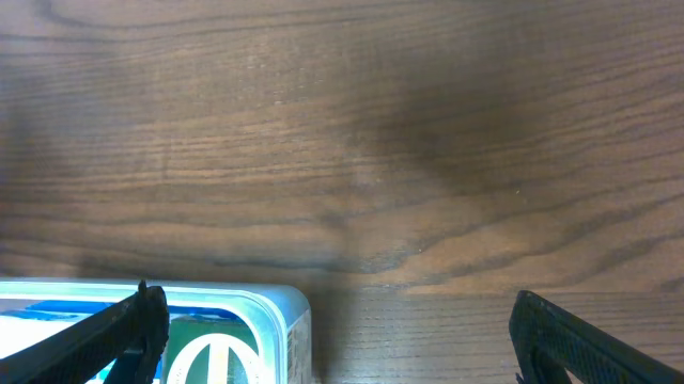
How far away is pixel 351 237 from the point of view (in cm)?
23.0

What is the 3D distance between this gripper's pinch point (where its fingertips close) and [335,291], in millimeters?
135

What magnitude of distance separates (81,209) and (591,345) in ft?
1.04

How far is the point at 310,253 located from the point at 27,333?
16.7cm

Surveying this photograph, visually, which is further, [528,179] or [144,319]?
[528,179]

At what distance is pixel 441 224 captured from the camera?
0.22 metres

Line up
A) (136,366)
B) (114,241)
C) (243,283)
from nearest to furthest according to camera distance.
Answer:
(136,366) < (243,283) < (114,241)

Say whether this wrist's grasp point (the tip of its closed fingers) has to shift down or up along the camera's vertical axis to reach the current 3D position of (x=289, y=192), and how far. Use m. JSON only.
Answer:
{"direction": "up", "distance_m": 0.033}

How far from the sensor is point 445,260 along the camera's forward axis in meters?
0.22

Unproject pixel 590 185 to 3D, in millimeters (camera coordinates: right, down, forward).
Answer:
(154, -3, 211)

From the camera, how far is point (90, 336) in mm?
67

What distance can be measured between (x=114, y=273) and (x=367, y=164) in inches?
7.93

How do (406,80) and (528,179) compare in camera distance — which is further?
(406,80)

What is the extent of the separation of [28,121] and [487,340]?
1.271 feet

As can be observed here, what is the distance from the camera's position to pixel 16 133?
0.29 metres

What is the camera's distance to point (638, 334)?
0.20 m

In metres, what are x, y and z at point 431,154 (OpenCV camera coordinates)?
(0.061, -0.024, 0.229)

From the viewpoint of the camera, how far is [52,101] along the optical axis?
0.937 ft

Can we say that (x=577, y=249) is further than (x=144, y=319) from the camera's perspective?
Yes

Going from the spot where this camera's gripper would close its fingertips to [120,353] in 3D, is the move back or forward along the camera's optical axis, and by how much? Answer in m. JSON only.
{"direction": "back", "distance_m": 0.019}

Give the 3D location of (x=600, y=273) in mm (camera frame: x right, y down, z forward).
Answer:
(154, 49, 203)

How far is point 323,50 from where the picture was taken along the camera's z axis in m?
0.25

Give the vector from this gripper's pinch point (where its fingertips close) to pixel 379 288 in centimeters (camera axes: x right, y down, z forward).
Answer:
(2.6, 2.8, 12.7)

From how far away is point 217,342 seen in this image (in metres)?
0.17

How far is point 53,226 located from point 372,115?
260mm

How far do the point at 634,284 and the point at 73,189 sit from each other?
39.0cm

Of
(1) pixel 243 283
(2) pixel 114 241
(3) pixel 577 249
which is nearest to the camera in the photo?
(3) pixel 577 249
